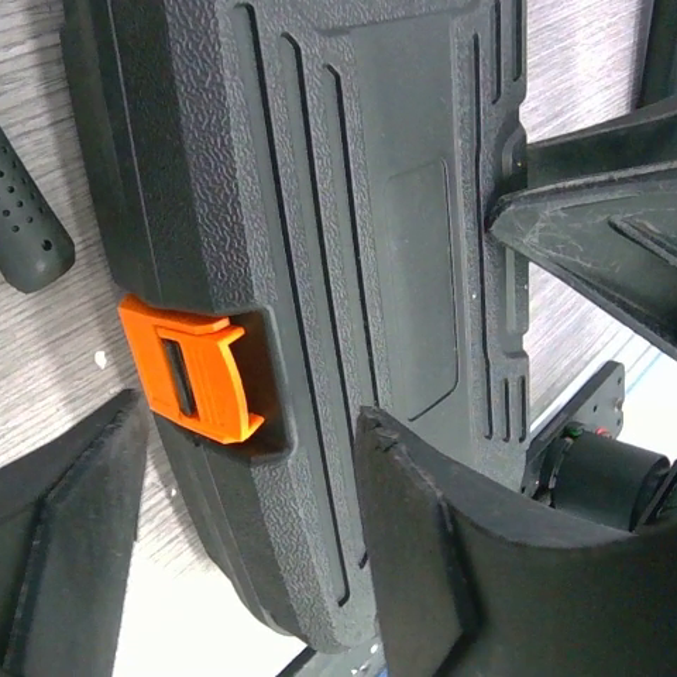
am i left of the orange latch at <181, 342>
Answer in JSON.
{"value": false}
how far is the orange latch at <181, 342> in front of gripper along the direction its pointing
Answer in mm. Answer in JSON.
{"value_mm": 19}
